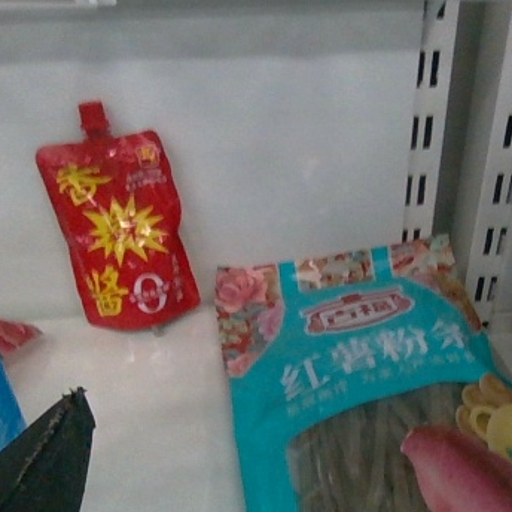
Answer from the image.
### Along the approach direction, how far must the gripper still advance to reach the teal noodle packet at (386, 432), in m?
Estimated 0.161 meters.

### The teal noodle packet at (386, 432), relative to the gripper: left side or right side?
My answer: right.

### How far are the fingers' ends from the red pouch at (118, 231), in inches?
I estimate 15.0 inches.

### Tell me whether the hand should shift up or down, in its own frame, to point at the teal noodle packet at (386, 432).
Go down.

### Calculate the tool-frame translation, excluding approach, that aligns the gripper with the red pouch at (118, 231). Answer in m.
It's 0.129 meters left and 0.124 meters down in the gripper's frame.

